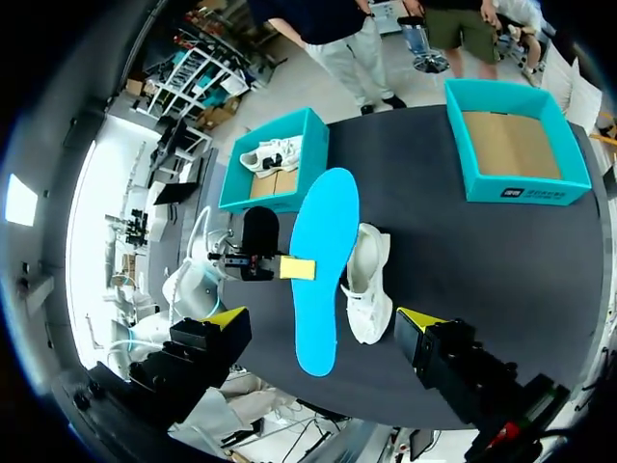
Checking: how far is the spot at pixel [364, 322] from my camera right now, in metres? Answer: 0.410 m, roughly.
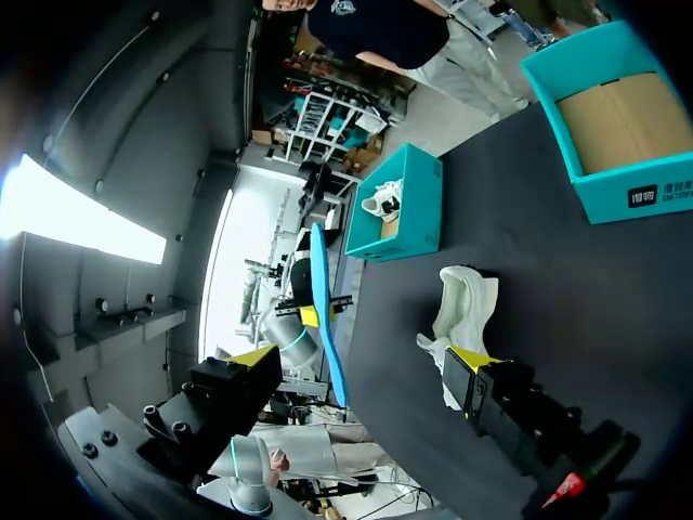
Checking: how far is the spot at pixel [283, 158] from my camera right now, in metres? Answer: 4.527 m, roughly.
